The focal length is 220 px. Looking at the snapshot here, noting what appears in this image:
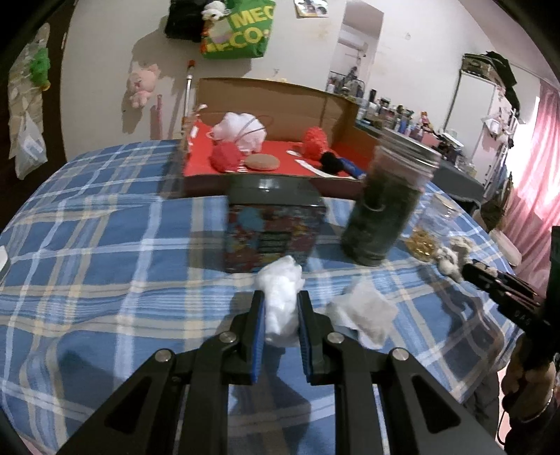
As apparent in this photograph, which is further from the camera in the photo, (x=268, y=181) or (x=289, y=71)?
(x=289, y=71)

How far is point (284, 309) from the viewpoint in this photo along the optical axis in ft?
0.365

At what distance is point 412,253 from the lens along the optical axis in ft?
0.763

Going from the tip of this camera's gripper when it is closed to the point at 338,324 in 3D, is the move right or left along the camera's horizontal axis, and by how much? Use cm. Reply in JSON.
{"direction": "right", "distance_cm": 4.1}

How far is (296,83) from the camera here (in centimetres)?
102.1

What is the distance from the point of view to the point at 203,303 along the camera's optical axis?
0.139 m

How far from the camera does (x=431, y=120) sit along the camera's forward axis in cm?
133.0

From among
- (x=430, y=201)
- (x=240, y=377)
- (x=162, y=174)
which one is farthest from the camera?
(x=162, y=174)

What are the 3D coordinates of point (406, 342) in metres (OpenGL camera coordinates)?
(0.104, -0.082, -0.141)

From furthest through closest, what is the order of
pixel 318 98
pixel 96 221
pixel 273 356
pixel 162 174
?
pixel 318 98 → pixel 162 174 → pixel 96 221 → pixel 273 356

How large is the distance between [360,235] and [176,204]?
7.37 inches

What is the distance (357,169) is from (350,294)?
0.959 ft

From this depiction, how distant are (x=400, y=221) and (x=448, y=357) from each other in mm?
138

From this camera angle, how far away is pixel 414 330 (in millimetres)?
151

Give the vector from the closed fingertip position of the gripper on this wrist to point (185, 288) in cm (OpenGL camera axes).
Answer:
(-6.9, 0.1, -1.3)

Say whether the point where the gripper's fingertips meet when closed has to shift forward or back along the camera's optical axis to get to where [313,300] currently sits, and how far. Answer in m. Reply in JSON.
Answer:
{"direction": "forward", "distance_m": 0.030}

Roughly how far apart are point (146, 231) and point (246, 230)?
0.366 ft

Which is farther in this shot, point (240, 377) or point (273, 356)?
point (273, 356)

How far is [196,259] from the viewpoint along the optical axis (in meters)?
0.167

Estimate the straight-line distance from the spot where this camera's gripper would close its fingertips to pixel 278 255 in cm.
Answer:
4.3

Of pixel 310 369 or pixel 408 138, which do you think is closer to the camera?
pixel 310 369

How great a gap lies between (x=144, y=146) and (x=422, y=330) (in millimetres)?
538

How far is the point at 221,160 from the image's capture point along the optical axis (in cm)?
26.5

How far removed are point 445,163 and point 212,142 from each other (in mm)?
1368

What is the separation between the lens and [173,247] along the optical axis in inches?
6.73

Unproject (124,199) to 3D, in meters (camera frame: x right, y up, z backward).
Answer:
(-0.184, 0.051, -0.200)

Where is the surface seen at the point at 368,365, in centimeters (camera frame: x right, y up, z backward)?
(3.1, -4.3, -6.2)
